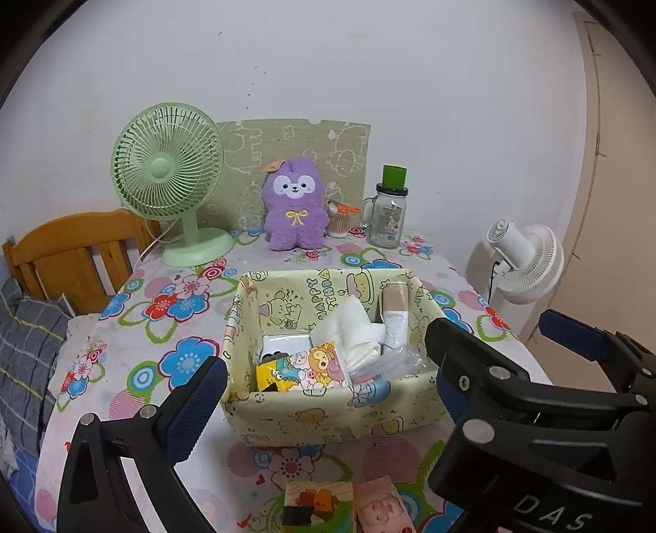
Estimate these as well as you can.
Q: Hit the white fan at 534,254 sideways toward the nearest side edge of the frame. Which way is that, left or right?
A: Right.
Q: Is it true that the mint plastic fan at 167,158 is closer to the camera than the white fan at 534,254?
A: Yes.
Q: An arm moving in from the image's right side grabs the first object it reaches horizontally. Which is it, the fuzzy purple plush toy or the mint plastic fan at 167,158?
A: The fuzzy purple plush toy.
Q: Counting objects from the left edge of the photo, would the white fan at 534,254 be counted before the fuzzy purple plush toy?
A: No.
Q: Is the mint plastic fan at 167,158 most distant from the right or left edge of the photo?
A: Right.
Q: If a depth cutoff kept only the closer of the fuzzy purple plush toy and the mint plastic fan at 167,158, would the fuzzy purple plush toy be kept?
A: No.
